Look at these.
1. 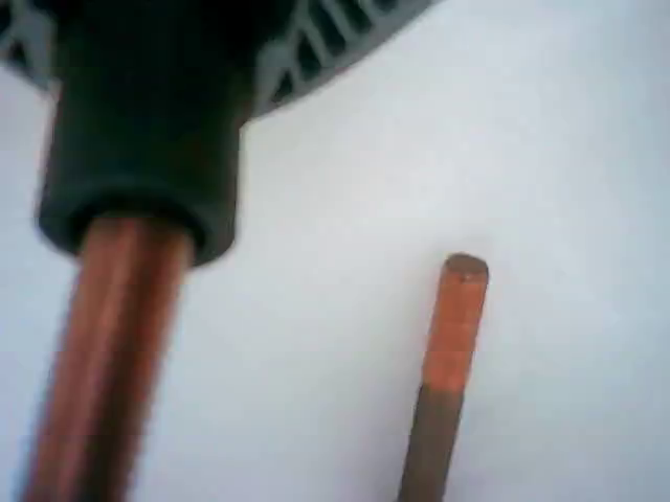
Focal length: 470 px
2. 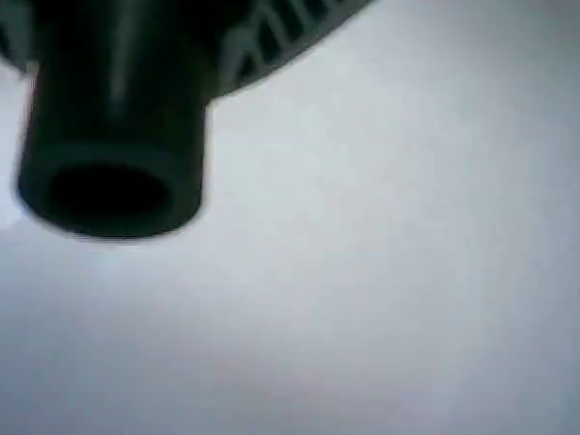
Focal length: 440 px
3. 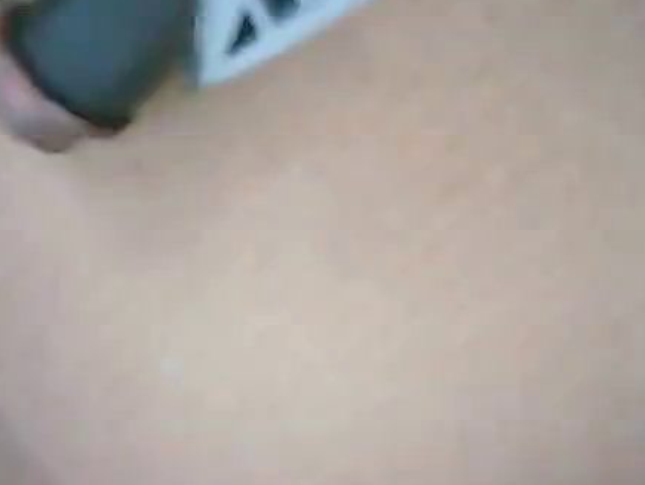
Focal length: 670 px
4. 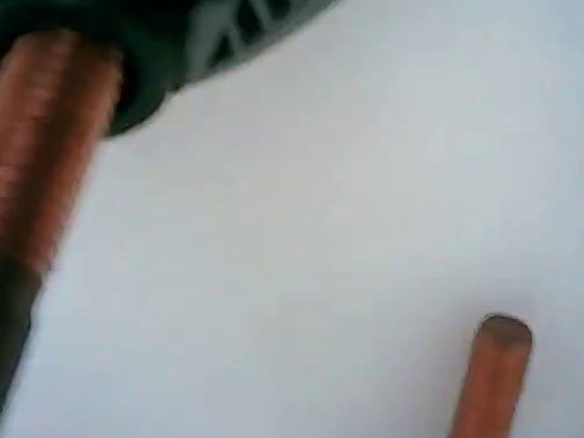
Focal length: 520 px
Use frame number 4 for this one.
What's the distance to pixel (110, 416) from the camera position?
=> The depth at pixel (110, 416) is 18.2 centimeters.
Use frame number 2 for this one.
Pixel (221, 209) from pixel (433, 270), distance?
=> The segment joining pixel (221, 209) and pixel (433, 270) has a length of 9.4 centimeters.
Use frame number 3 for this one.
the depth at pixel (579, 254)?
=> The distance from the camera to pixel (579, 254) is 13.7 centimeters.
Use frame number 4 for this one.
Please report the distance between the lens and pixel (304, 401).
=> Pixel (304, 401) appears at a camera distance of 20.1 centimeters.
